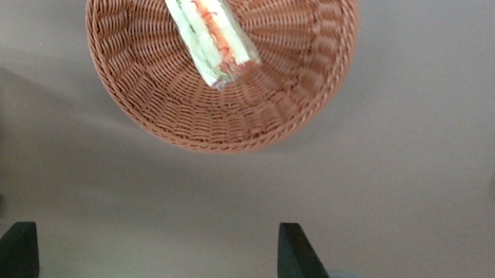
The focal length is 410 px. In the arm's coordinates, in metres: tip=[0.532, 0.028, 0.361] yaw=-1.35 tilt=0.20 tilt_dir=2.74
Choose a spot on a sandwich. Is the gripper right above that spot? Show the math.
Sandwich: at (208, 30)
Going straight down, the gripper lands at: (205, 72)
Offset right in the image ≈ 0.001 m
Offset up in the image ≈ 0.036 m
Image right, in the arm's axes = (cos(yaw), sin(yaw)) = (cos(-1.35), sin(-1.35)) = (0.219, -0.976)
Image up, in the arm's axes = (-sin(yaw), cos(yaw)) = (0.976, 0.219)
Move = offset right × image right + offset up × image up = 0.001 × (0.219, -0.976) + 0.036 × (0.976, 0.219) = (0.035, 0.007) m
New position = tip + move = (0.532, 0.028) + (0.035, 0.007) = (0.567, 0.035) m
Distance to move = √(0.035² + 0.007²) = 0.036 m
Lined up (within 0.02 m)? 0.036 ≥ 0.02, so no
